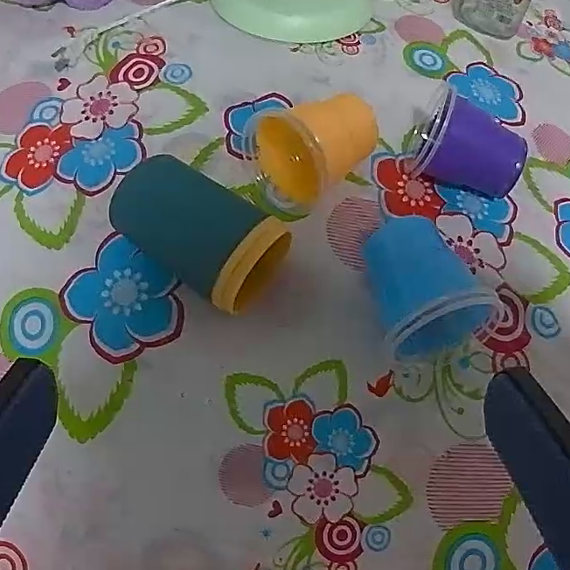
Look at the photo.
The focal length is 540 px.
- If a robot sorting these two by position mixed up its rule and ordered them right-to-left instead of left-to-right, which comes first, the blue cup at <430, 302> or the orange cup at <304, 148>?
= the blue cup
- If you edit the photo so the orange cup at <304, 148> and the blue cup at <430, 302> trade places, would the blue cup at <430, 302> then be on the left or right of the orange cup at <304, 148>?
= left
- In standard image coordinates, where y grows downward, which of the blue cup at <430, 302> or the purple cup at <464, 148> has the larger y value?
= the blue cup
